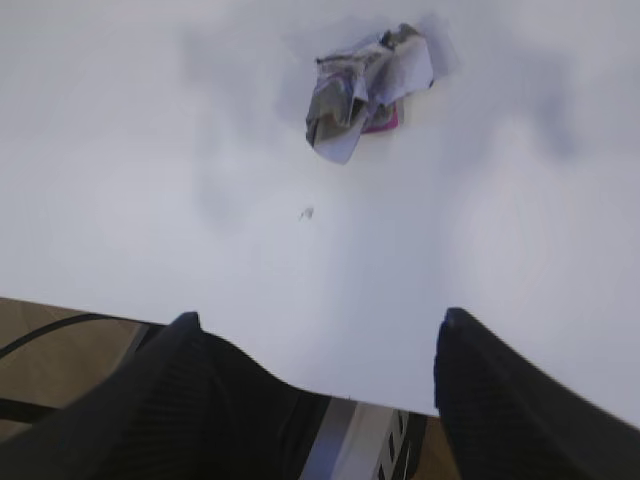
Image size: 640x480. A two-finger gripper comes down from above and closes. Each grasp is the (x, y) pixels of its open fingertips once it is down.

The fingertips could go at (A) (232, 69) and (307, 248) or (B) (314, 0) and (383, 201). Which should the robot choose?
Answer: B

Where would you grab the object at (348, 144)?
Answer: [[276, 103], [475, 65]]

